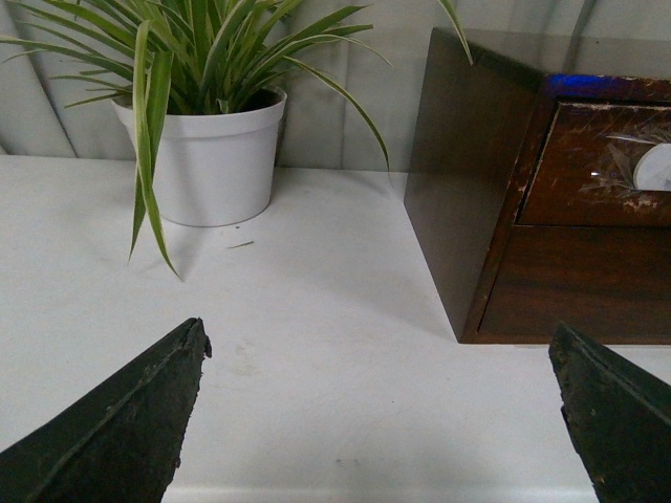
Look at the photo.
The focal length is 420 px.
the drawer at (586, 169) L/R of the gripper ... right
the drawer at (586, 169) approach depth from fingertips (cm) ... 16.9
